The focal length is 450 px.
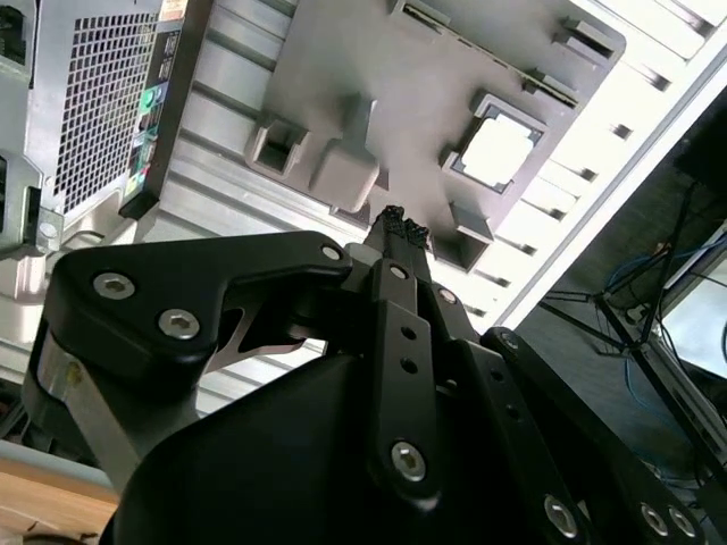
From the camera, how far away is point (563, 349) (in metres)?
1.524

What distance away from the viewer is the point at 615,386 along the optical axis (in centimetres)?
159.7

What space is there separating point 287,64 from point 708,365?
5.320 feet

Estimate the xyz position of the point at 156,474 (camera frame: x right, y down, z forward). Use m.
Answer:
(-0.025, 0.025, 0.054)

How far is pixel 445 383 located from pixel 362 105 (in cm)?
26.3

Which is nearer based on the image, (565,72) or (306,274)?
(306,274)

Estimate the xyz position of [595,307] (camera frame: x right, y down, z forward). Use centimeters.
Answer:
(67.7, 10.7, 129.5)

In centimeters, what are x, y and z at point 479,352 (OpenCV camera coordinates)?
(2.6, 1.8, 9.9)

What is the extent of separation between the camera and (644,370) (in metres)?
1.041

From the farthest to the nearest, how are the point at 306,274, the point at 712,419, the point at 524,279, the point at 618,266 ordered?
the point at 618,266 → the point at 712,419 → the point at 524,279 → the point at 306,274

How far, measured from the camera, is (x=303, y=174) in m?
0.372

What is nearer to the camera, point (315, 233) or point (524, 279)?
point (315, 233)

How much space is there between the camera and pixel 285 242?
109 mm

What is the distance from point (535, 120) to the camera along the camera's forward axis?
32.9 cm

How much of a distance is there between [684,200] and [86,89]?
1.439m

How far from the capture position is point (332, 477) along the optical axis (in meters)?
0.063

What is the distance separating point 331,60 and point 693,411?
4.201 feet

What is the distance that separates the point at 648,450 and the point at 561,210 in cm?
185.1

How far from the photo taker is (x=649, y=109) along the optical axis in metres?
0.339

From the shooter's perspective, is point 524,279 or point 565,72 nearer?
point 565,72

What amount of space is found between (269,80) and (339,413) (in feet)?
1.035

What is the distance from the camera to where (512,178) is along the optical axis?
364mm

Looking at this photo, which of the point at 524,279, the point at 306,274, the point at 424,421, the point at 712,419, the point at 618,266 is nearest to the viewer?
the point at 424,421
